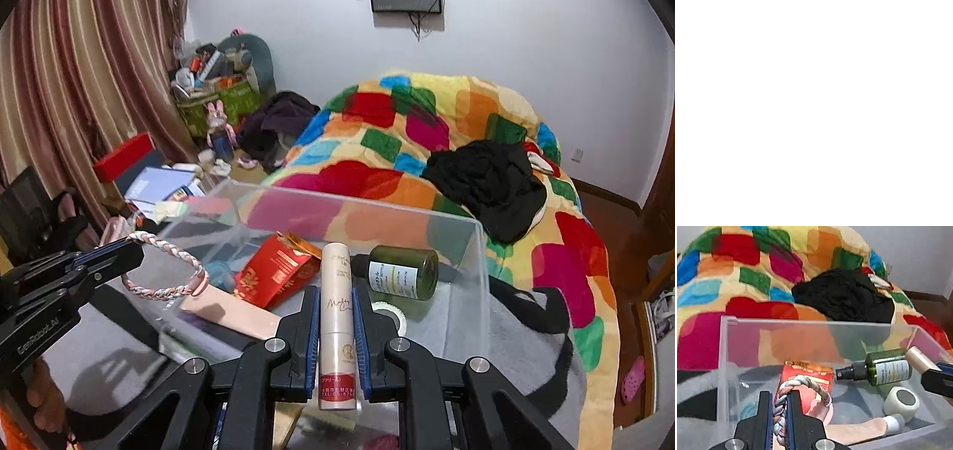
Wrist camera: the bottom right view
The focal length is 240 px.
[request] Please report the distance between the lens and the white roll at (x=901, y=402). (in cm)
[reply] Approximately 25.6 centimeters.
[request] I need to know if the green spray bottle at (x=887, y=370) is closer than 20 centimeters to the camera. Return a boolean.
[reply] False
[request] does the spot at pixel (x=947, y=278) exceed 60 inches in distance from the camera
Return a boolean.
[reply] True
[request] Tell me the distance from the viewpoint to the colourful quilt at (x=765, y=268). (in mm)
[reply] Approximately 731 millimeters.
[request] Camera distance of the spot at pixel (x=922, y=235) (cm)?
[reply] Approximately 188.5 centimeters.
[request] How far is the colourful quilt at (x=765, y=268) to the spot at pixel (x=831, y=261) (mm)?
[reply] Approximately 271 millimeters.
